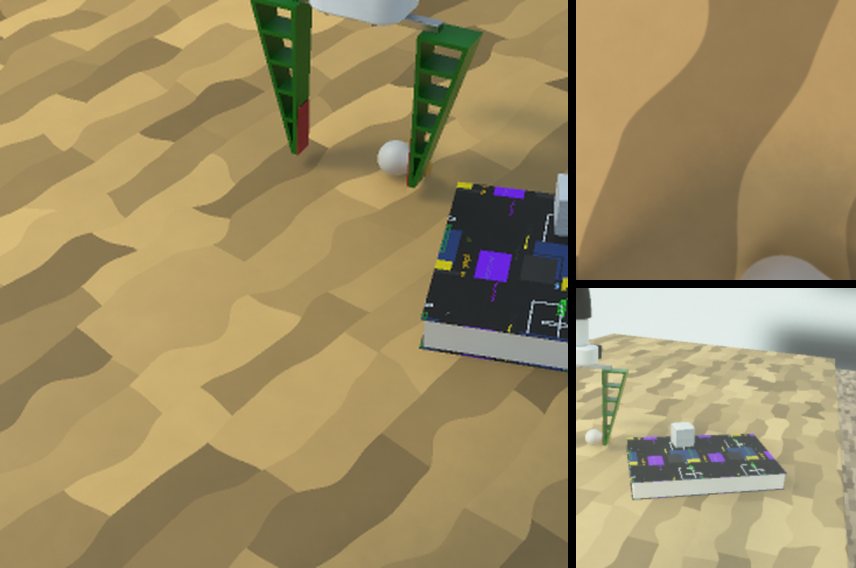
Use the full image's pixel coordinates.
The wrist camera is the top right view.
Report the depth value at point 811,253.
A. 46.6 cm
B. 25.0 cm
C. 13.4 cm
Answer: C.
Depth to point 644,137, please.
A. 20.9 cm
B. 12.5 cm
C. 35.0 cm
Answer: B.
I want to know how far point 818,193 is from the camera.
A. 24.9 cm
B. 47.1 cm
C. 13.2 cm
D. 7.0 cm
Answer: C.
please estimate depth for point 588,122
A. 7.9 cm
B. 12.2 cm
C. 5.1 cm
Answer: B.
